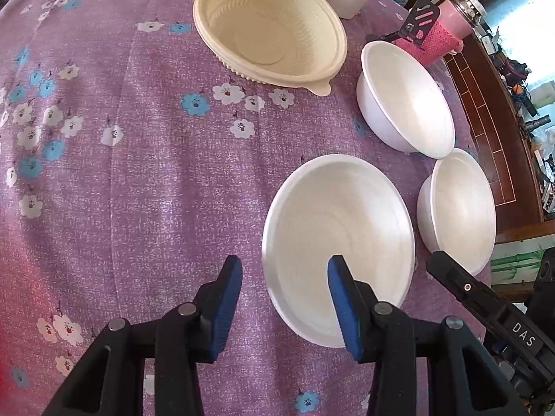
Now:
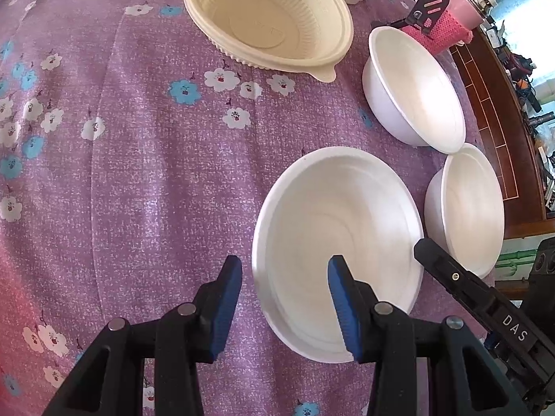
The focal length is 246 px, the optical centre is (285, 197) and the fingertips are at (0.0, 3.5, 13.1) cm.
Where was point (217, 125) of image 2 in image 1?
[224, 135]
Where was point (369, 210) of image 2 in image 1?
[364, 212]
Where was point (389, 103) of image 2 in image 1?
[381, 113]
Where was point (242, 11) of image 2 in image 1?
[245, 29]
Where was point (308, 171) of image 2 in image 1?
[308, 176]
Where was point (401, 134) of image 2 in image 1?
[393, 141]
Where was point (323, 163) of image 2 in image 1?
[321, 169]
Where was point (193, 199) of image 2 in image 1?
[204, 200]
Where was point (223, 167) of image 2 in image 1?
[230, 172]
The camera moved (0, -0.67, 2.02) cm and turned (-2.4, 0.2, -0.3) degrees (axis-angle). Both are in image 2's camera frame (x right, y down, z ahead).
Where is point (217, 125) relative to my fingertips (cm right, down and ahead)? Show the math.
Match in image 1: (224, 135)
Lens distortion: small
Without the rotation = (224, 135) rotated by (2.4, -0.2, 0.3) degrees = (223, 124)
Shift in x = 223 - 217 = 6 px, too small to triangulate
Estimated depth ≈ 16.1 cm
Right of the camera ≈ -4.8 cm
Down from the camera ≈ -5.0 cm
From the fingertips = (right, down, depth) - fingertips = (-4.8, -5.0, 16.1) - (0.0, 3.5, 13.1) = (-4.8, -8.5, 3.0) cm
Between the fingers? no
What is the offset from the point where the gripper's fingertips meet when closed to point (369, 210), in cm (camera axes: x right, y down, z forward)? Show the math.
Match in image 1: (364, 212)
Lens distortion: small
Without the rotation = (364, 212) rotated by (2.4, -0.2, 0.3) degrees = (363, 202)
Shift in y = 202 - 210 = -8 px, too small to triangulate
Estimated depth ≈ 17.6 cm
Right of the camera ≈ 6.2 cm
Down from the camera ≈ 0.9 cm
From the fingertips = (right, down, depth) - fingertips = (6.2, 0.9, 17.6) - (0.0, 3.5, 13.1) = (6.2, -2.6, 4.5) cm
Between the fingers? no
